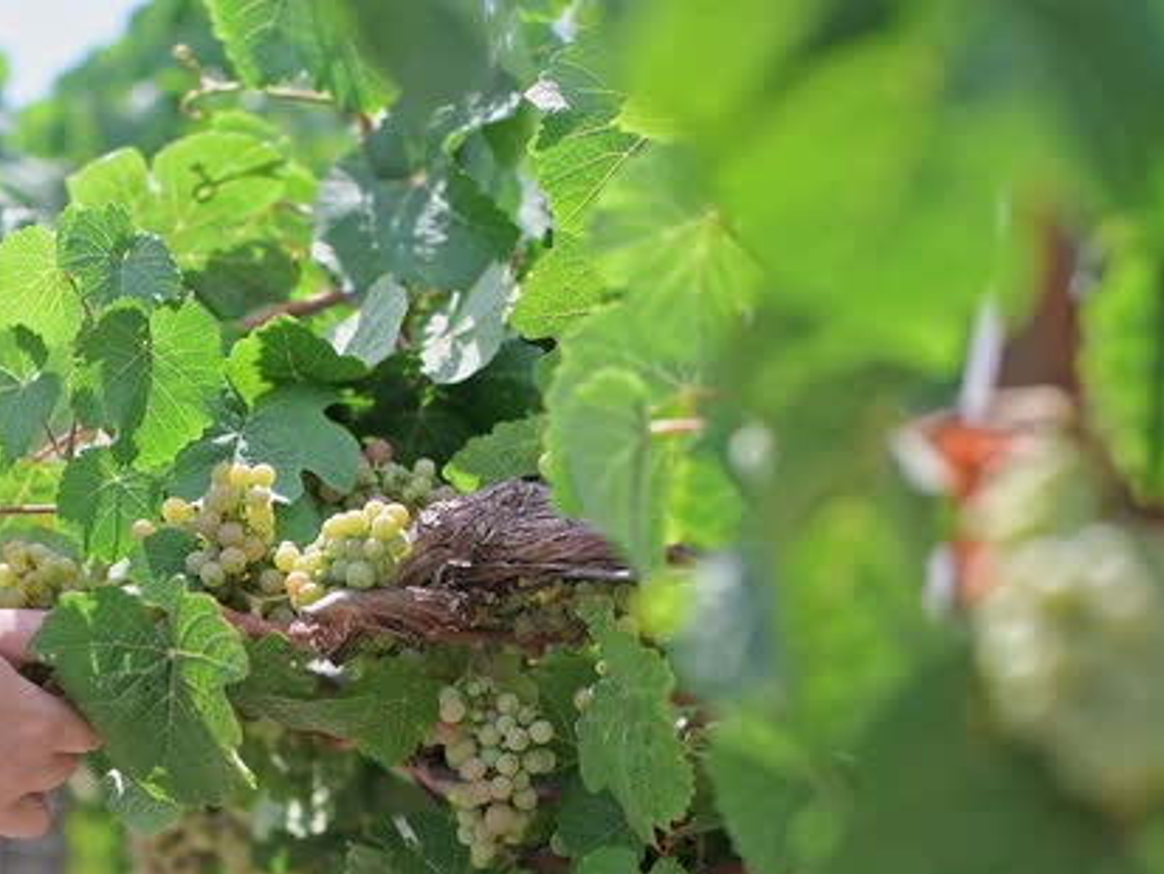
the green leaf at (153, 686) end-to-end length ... 0.4 ft
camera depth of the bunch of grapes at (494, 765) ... 4.8 ft
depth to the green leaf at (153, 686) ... 4.6 ft
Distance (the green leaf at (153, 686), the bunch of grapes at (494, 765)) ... 0.6 ft
